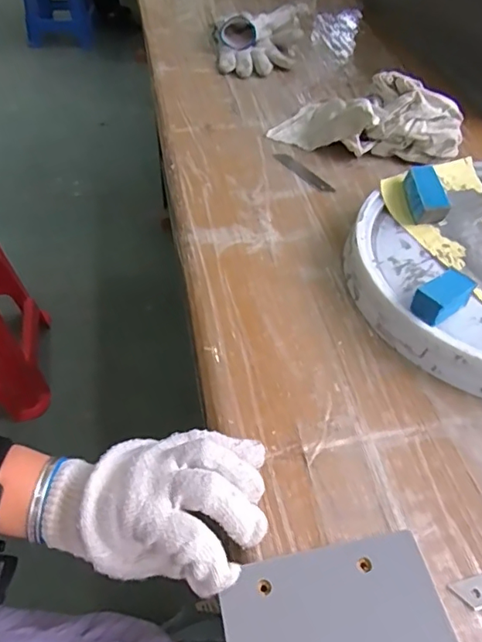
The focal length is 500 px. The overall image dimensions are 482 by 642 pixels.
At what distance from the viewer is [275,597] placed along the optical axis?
307 mm

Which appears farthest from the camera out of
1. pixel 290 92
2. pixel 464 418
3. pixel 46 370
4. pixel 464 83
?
pixel 46 370

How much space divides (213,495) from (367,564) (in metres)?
0.11

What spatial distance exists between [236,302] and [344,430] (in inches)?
6.16

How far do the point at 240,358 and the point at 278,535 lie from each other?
0.15 metres

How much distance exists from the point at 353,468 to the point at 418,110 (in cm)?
45.9

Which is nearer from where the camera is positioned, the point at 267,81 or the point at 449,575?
the point at 449,575

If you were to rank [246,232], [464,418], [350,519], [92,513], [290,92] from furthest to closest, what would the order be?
[290,92] > [246,232] > [464,418] > [350,519] > [92,513]

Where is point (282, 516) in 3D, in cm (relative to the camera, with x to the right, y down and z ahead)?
(2.9, 13.4, 34.6)

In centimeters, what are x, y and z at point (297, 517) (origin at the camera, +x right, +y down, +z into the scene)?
(3.9, 13.5, 34.7)

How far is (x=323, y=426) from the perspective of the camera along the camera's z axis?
39.3cm

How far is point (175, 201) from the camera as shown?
583 millimetres

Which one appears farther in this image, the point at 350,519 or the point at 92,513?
the point at 350,519

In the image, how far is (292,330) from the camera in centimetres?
45.5

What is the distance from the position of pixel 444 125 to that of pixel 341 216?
18.8 centimetres

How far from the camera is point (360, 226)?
50.4cm

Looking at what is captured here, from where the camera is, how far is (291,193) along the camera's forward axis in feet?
1.97

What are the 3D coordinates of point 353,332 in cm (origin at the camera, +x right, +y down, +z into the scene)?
(10.1, 1.0, 45.8)

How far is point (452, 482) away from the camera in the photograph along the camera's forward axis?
0.37 meters

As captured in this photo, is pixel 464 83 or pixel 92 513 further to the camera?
pixel 464 83

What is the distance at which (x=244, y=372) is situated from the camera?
0.42m

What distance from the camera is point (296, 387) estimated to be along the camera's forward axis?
417mm

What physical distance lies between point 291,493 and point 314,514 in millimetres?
21
